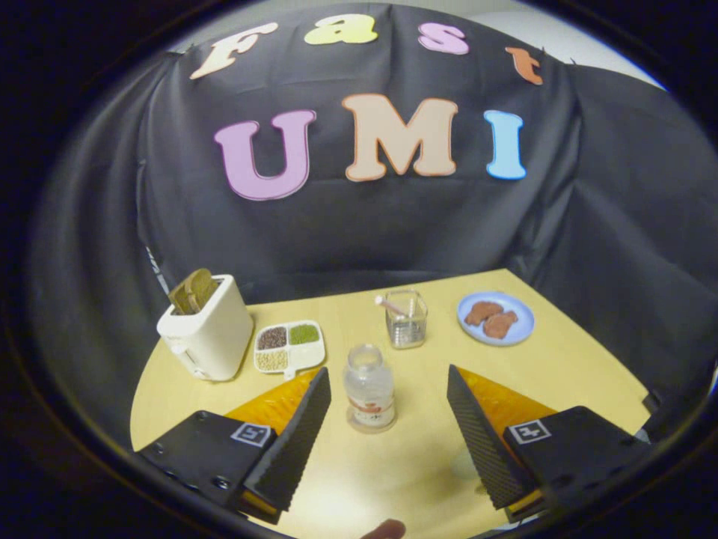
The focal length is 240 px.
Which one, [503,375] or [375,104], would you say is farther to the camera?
[375,104]

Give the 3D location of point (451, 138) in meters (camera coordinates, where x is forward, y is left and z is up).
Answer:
(0.599, -0.257, 0.457)

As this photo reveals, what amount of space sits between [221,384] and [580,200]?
1379mm

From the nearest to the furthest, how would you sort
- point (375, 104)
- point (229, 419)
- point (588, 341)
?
point (229, 419) → point (588, 341) → point (375, 104)

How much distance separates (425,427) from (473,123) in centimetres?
89.7

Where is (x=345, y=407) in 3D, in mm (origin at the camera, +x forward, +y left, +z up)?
(345, 31, -260)

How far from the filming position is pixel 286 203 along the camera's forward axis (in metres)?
0.651

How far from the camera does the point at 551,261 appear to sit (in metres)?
0.854

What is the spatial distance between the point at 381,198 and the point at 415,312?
1.302 ft

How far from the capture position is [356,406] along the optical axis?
0.261 meters

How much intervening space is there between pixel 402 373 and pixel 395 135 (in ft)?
2.203

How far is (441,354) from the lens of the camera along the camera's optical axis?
1.441ft

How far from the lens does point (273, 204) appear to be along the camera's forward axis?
646mm

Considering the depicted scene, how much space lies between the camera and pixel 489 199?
703mm

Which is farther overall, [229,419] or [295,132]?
[295,132]

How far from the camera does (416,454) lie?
24.5cm

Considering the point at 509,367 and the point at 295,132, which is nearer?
the point at 509,367

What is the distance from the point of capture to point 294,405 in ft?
0.315

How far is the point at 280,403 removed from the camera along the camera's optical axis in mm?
97

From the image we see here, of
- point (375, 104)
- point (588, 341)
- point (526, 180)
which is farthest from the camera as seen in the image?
point (526, 180)

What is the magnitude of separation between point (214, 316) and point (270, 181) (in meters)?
0.436

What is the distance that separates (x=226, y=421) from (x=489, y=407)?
4.49 inches

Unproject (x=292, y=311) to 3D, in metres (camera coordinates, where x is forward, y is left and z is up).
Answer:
(0.596, 0.172, -0.119)
